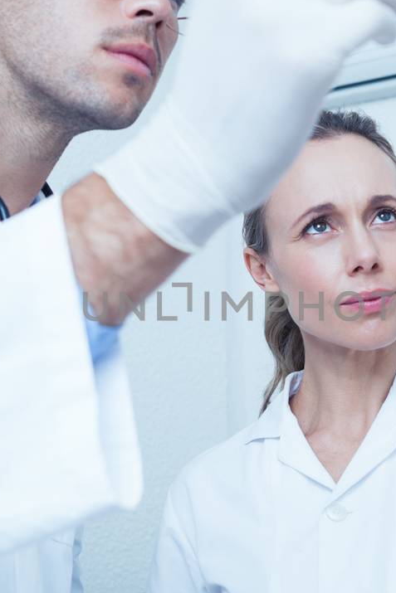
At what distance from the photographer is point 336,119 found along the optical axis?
1.50 m

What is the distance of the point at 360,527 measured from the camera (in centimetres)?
120

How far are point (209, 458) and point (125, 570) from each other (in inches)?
44.0

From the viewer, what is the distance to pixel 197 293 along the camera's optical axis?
2.83 metres

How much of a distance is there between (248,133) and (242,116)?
0.01 meters

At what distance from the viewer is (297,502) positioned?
1.25 meters

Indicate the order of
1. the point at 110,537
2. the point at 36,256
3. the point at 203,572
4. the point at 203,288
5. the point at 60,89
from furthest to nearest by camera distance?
the point at 203,288 > the point at 110,537 > the point at 203,572 > the point at 60,89 > the point at 36,256

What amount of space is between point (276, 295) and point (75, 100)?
64 centimetres

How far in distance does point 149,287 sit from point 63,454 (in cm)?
12

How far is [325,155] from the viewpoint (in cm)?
141

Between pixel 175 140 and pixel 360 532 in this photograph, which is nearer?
pixel 175 140

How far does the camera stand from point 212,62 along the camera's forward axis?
63 centimetres

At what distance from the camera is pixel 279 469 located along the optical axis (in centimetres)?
130

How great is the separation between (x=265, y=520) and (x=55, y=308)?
0.74 metres

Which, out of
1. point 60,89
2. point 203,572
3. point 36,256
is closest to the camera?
point 36,256

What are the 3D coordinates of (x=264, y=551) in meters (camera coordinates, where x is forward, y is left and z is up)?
(1.22, -0.09, -0.34)

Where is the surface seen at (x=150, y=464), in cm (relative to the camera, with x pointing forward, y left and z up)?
(253, 13, -46)

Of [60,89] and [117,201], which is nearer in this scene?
[117,201]

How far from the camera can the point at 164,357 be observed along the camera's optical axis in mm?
2616

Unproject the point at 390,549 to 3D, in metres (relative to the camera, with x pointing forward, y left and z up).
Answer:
(1.18, -0.25, -0.33)

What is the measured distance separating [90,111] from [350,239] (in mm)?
452

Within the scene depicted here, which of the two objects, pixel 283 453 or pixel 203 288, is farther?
pixel 203 288

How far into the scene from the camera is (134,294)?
0.63 m
